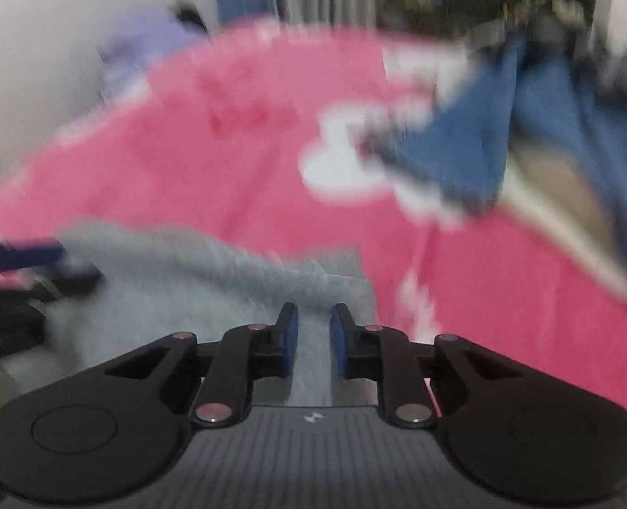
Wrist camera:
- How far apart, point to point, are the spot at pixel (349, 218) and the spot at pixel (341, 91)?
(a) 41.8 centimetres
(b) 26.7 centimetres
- (b)
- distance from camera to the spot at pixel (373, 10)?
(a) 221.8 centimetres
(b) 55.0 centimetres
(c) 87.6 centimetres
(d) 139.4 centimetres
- (d)
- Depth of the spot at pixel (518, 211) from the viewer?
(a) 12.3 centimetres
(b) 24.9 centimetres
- (b)
